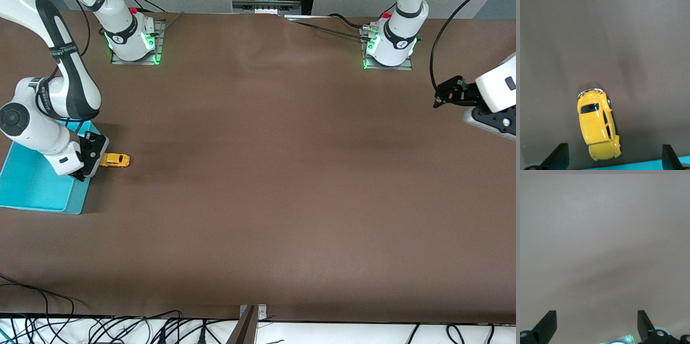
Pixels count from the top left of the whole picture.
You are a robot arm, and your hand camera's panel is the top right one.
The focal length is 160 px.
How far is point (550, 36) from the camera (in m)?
0.228
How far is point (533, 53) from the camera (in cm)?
23.3
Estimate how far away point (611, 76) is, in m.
0.232
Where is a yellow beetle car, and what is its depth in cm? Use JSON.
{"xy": [597, 123], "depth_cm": 20.9}
